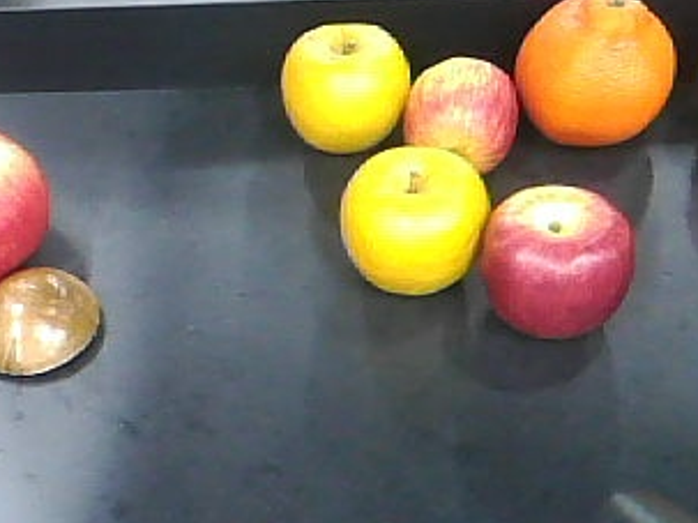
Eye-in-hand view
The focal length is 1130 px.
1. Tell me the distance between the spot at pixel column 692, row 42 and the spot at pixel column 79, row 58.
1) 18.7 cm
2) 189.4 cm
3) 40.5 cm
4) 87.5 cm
3
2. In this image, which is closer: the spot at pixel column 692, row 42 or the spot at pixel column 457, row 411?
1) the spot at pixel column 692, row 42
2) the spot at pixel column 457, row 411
2
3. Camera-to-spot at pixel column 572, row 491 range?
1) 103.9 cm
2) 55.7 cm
2
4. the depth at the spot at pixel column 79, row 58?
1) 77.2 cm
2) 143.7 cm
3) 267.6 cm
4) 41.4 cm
1
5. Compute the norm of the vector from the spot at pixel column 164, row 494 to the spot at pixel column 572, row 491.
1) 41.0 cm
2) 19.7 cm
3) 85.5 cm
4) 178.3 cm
2
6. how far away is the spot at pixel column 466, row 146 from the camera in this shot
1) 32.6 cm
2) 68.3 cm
2
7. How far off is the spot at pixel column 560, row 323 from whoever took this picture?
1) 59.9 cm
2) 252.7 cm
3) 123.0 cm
1
